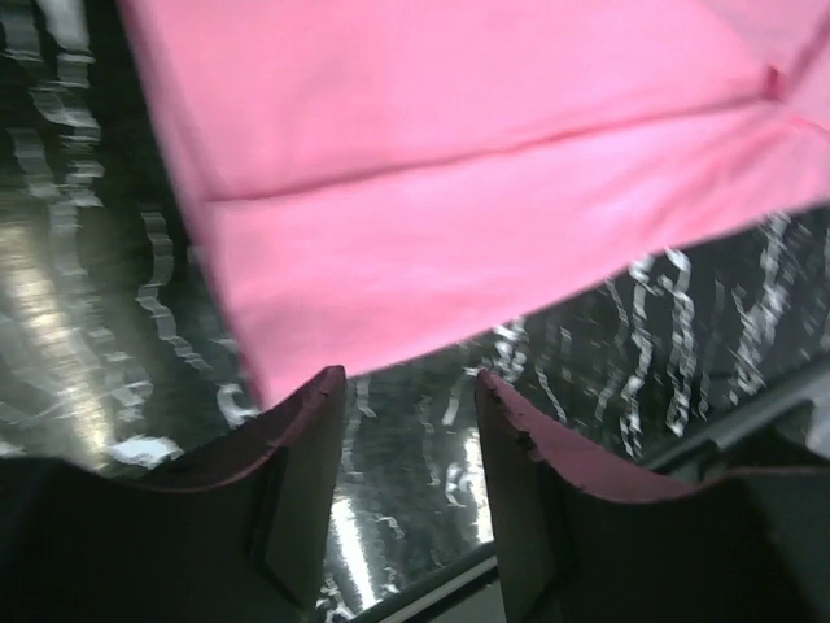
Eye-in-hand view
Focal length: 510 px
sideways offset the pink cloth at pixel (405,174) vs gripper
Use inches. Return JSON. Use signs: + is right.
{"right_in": -0.2}
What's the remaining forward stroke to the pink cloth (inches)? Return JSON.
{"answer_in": 5.4}
